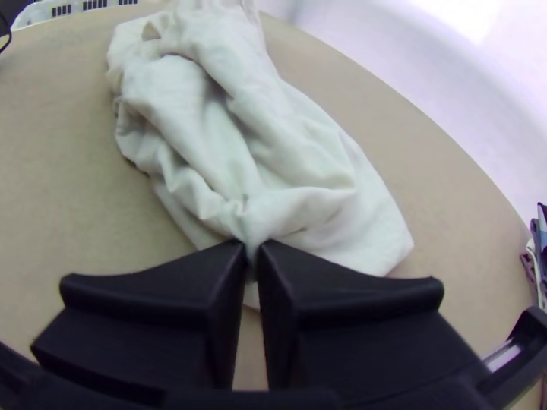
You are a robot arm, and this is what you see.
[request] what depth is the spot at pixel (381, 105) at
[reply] Somewhere near 35.3 cm.
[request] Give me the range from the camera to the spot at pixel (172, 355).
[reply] Close to 3.3 cm.
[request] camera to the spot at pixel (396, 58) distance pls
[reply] I'd estimate 44.7 cm.
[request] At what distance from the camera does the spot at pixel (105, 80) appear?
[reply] It's about 21.5 cm away.
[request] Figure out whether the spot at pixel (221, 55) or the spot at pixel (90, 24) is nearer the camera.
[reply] Going with the spot at pixel (221, 55).
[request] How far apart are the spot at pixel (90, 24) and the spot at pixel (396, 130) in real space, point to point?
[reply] Just about 55.9 cm.
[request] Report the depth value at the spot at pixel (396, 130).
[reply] Estimated at 31.7 cm.
